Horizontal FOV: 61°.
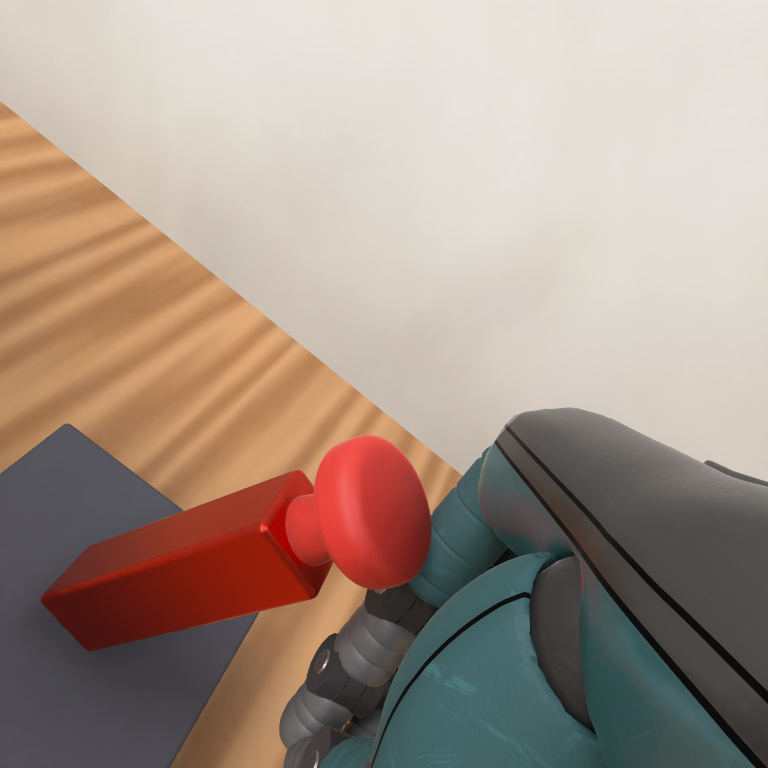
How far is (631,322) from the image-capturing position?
0.85 meters

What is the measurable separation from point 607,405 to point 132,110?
77.5 centimetres

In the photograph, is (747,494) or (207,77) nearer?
(747,494)

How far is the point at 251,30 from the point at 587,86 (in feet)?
1.35

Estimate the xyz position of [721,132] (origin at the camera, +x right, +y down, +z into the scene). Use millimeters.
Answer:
(368, -274, 717)

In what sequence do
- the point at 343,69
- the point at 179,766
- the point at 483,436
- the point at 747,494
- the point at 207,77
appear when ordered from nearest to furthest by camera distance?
the point at 747,494 < the point at 179,766 < the point at 343,69 < the point at 207,77 < the point at 483,436

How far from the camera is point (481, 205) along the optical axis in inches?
32.75

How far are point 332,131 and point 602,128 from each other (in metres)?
0.33

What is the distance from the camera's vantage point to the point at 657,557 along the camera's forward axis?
0.236 feet

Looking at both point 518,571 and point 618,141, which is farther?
point 618,141

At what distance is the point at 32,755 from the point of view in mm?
175

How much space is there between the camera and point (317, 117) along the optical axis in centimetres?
83.8

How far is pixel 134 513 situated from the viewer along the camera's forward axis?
0.24m

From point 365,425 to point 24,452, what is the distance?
20.4 centimetres

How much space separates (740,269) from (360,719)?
2.572 feet

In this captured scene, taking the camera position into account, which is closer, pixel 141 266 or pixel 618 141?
pixel 141 266

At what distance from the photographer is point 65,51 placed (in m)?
0.89

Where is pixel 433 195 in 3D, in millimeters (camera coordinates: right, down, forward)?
(64, -242, 843)

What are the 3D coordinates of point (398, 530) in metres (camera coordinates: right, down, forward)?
(0.003, 0.030, 0.133)

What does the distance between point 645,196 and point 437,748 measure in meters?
0.79

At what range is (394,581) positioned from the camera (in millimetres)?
130

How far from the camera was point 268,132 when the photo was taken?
2.843 feet

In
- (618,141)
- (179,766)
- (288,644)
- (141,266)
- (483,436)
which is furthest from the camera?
(483,436)
